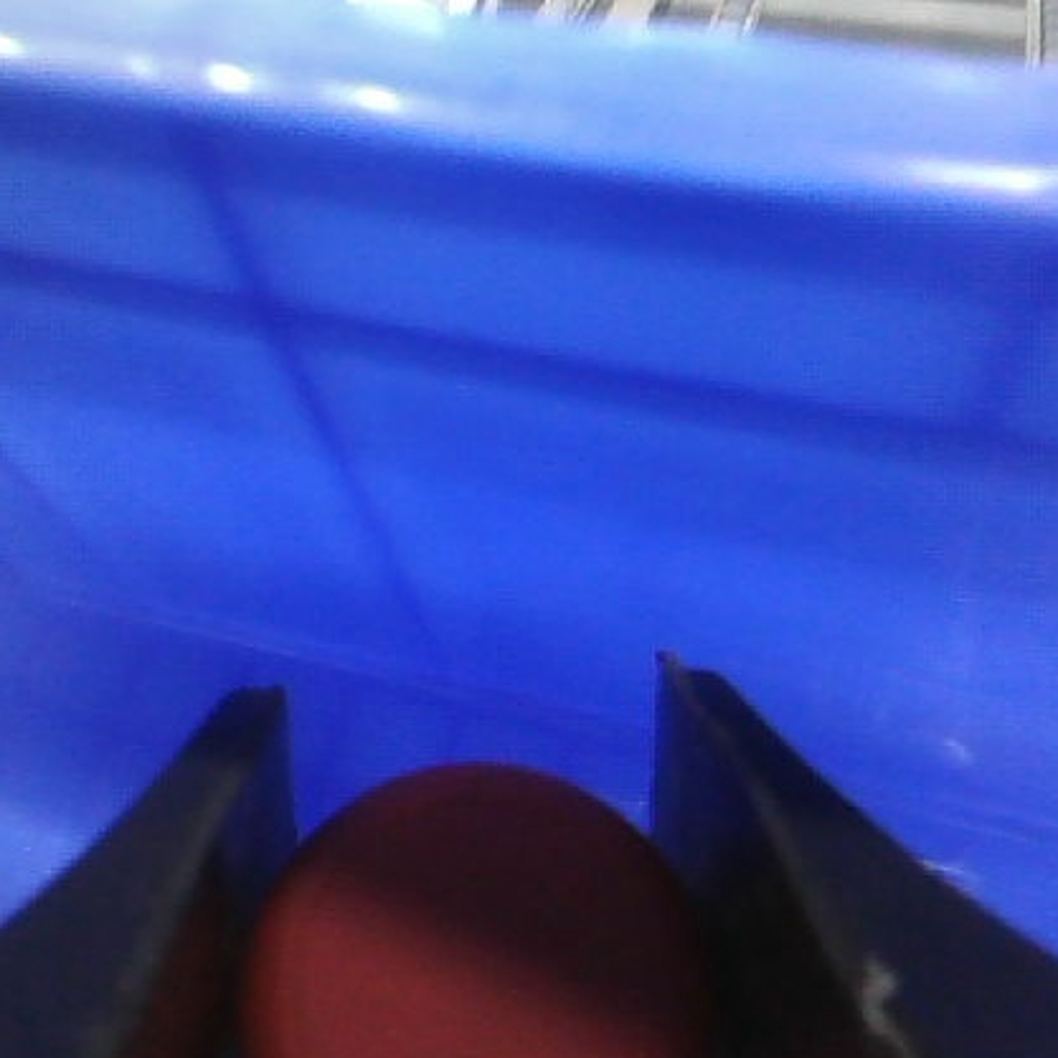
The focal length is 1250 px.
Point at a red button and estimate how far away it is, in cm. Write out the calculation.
Position in the image: (475, 919)
Edge pixels: (262, 918), (693, 918)
Apparent span = 693 − 262 = 431 px
Physical span ≈ 3.1 cm
Depth = focal length × physical span / apparent span = 1250 × 3.1 / 431 = 9.0 cm
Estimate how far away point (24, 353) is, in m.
0.16
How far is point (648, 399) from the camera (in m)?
0.13
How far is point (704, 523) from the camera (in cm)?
14.8
